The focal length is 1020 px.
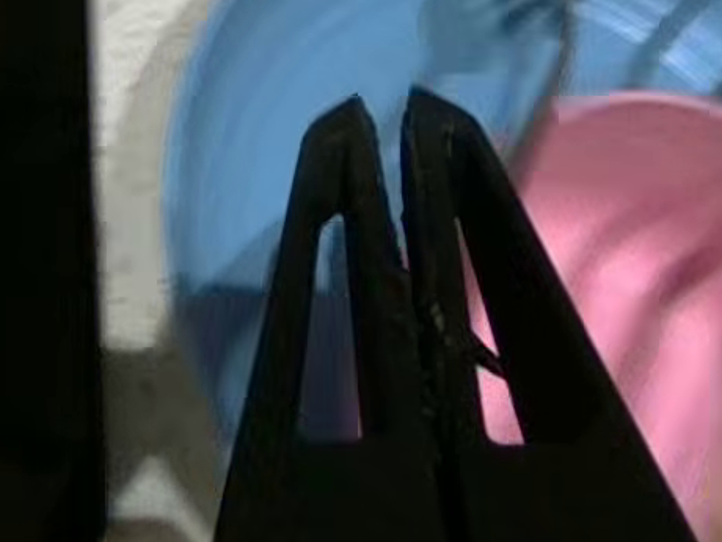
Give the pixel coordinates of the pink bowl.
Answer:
(685,330)

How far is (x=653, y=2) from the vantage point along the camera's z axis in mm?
246

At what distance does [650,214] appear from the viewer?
0.221m

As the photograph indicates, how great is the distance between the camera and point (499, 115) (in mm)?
231

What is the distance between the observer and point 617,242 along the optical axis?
0.720ft

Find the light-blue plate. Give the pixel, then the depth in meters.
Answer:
(325, 18), 0.213 meters

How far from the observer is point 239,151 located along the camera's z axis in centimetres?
19.4

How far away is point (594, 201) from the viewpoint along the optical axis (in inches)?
8.53

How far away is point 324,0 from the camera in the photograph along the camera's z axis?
0.210 m
